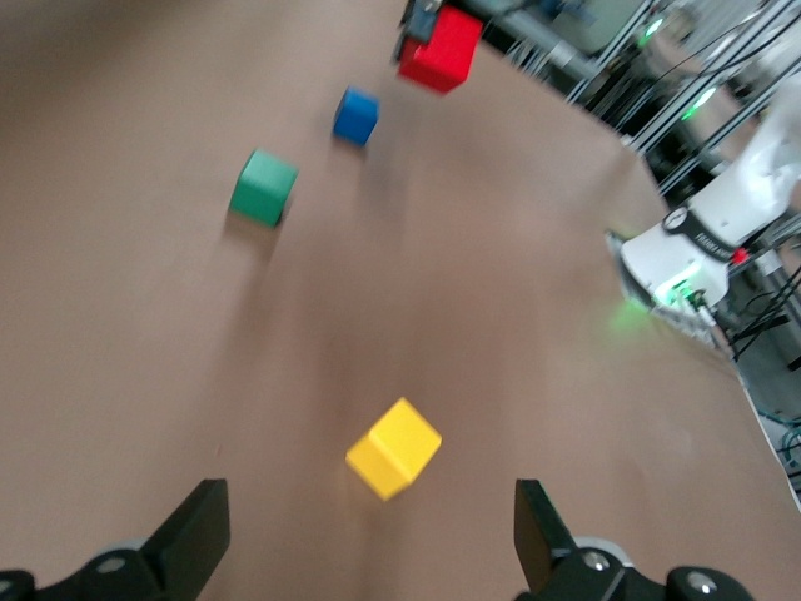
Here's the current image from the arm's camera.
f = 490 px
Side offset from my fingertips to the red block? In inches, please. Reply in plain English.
The side offset from the fingertips to the red block works out to 1.7 inches to the right.
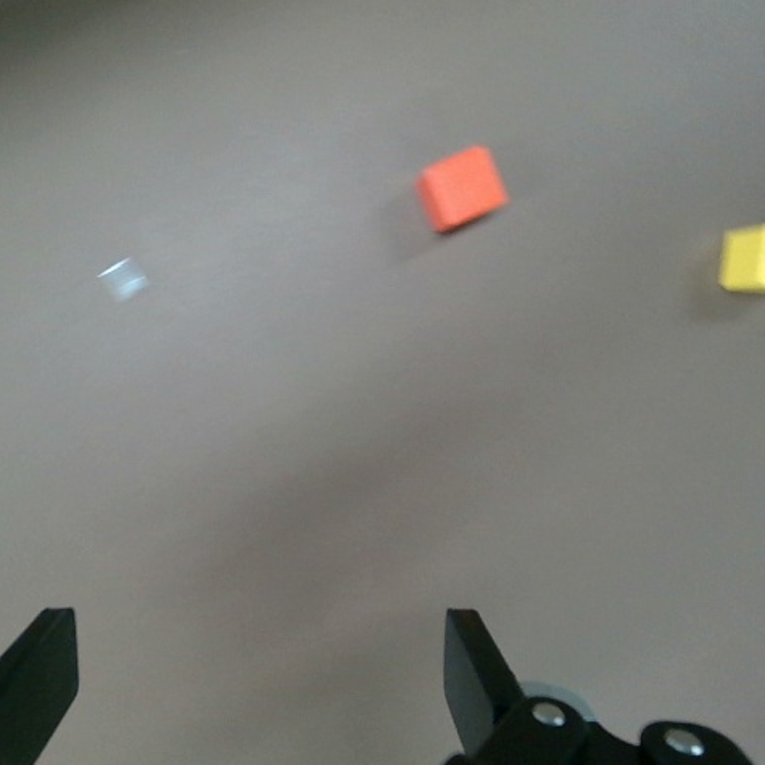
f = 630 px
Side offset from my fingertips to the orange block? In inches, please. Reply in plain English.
The side offset from the fingertips to the orange block works out to 5.3 inches to the right.
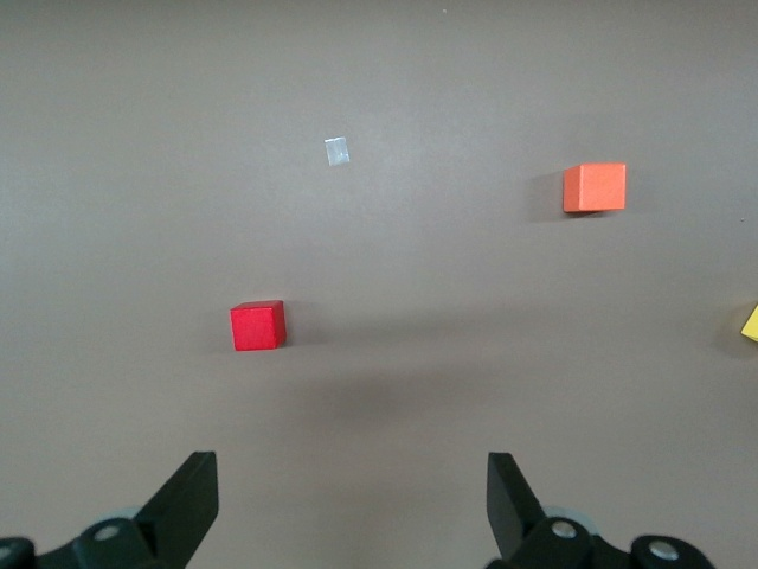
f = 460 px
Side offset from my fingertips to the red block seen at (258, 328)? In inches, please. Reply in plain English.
The side offset from the fingertips to the red block seen at (258, 328) works out to 5.0 inches to the left.
